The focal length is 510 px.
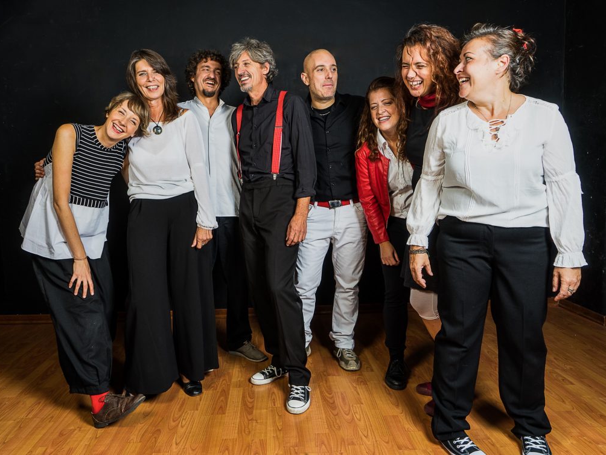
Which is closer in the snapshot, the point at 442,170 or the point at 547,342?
the point at 442,170

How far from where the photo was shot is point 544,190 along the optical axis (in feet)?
6.26

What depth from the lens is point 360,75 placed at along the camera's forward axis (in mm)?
3815

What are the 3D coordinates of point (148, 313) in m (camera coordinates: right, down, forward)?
(-0.75, 0.42, 2.48)

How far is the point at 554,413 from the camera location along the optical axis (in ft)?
7.76

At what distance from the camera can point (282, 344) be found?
255cm

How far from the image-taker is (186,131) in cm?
250

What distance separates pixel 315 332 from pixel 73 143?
2041mm

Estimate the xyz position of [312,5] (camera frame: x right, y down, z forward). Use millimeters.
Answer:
(72, -1610, 3734)

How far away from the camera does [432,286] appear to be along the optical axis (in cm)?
223

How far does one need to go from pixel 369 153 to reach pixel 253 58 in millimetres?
772

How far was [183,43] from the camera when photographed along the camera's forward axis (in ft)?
12.2

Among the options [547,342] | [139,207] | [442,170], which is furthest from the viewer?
[547,342]

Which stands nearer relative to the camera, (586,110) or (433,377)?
(433,377)

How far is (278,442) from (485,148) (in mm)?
1462

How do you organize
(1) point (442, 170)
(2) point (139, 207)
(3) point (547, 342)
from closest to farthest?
(1) point (442, 170), (2) point (139, 207), (3) point (547, 342)

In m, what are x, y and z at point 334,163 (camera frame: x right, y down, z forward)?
(0.17, -0.35, 2.82)

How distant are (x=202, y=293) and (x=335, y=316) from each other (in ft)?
2.77

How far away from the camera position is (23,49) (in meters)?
3.66

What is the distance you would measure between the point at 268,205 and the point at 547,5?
2.88 metres

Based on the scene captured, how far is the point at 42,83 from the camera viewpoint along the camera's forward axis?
12.1 feet

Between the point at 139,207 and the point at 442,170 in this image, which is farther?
the point at 139,207

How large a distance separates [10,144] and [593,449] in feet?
13.1
